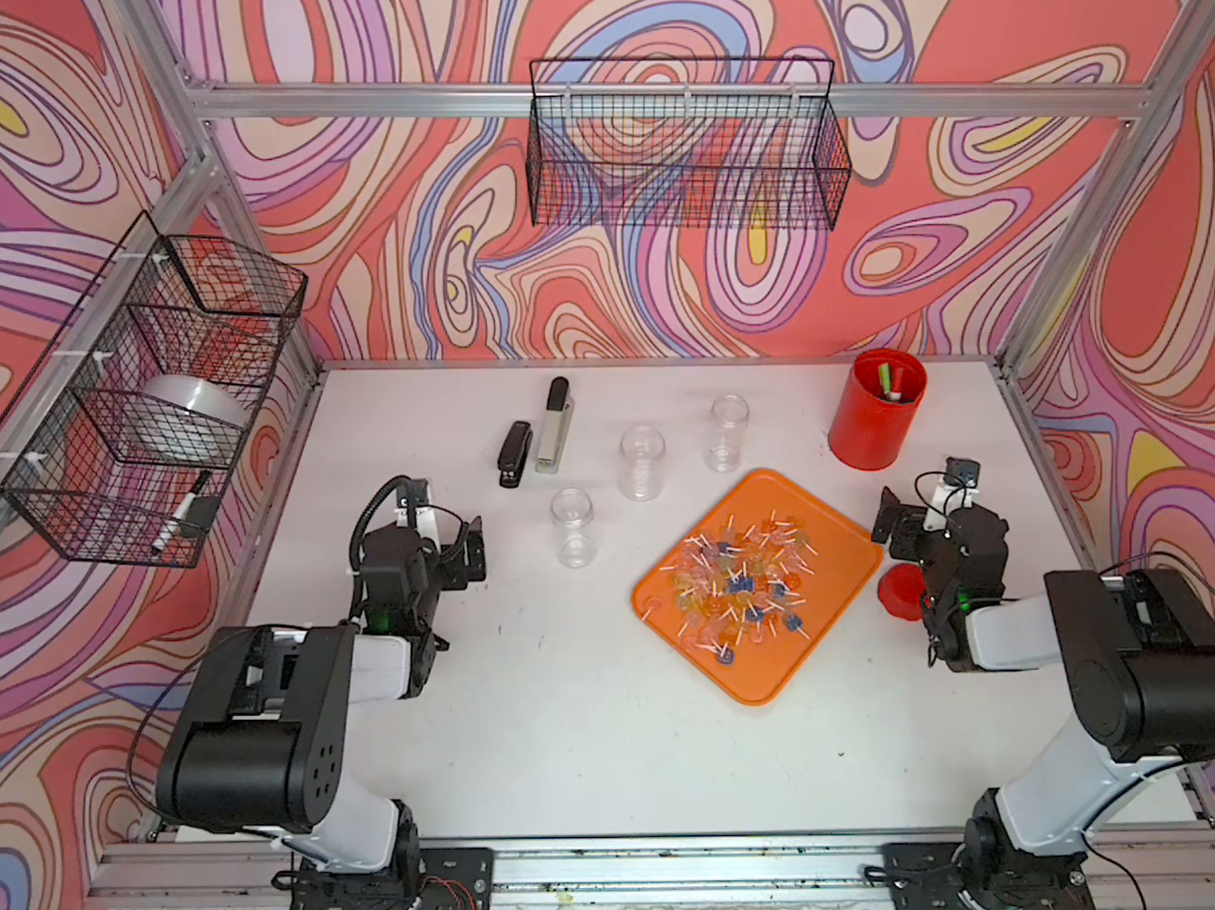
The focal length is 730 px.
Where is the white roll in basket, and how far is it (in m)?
(170, 415), 0.711 m
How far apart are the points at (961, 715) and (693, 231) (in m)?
0.734
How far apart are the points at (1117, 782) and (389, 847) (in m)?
0.586
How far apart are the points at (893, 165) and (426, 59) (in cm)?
62.9
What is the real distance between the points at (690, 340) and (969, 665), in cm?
68.9
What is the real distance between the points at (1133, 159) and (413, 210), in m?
0.972
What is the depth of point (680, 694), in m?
0.878
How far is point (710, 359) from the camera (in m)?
1.258
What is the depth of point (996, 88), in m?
0.928
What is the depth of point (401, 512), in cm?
80.4
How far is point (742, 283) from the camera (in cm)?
115.4
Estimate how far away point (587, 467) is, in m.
1.086
